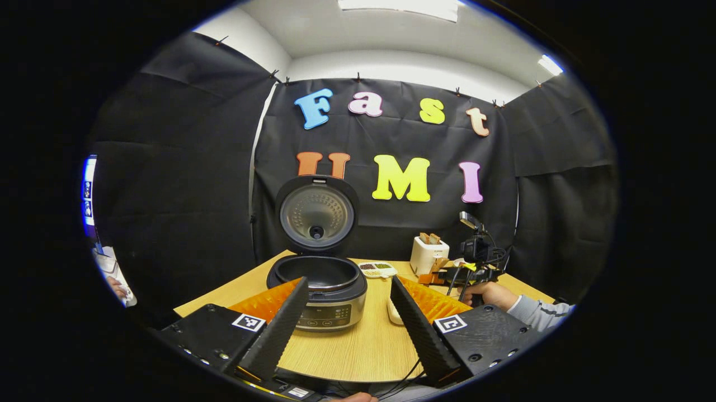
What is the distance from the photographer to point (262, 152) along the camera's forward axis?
1.00 meters

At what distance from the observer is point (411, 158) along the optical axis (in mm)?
1031

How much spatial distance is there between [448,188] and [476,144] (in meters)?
0.46

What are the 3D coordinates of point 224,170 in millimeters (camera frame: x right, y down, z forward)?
(-745, -204, 776)

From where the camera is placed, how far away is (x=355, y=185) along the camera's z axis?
40.63 inches

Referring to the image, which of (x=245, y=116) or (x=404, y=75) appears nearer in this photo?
(x=245, y=116)

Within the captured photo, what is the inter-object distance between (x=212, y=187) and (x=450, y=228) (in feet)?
4.55

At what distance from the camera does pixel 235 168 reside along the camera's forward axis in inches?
33.47

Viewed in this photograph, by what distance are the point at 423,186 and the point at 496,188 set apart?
0.57m

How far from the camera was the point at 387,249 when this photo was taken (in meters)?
0.99

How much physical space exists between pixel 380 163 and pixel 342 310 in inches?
36.20

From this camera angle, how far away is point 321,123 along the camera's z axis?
103.6 centimetres

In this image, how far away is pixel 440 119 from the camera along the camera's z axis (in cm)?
101.3

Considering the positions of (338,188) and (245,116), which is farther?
(245,116)

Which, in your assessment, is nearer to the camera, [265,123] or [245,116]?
[245,116]

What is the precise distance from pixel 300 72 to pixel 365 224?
146.4 cm

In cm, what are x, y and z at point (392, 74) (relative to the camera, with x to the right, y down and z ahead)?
(27.7, -115.3, 104.1)

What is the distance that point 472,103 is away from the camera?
1.00 m

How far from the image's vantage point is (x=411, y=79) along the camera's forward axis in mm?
1038

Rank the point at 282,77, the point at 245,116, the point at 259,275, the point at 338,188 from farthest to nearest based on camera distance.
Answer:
1. the point at 282,77
2. the point at 245,116
3. the point at 259,275
4. the point at 338,188

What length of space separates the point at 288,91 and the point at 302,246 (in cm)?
129.6

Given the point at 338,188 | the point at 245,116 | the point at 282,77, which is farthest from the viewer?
the point at 282,77

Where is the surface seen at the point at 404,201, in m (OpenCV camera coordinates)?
(0.268, -0.007, 1.011)
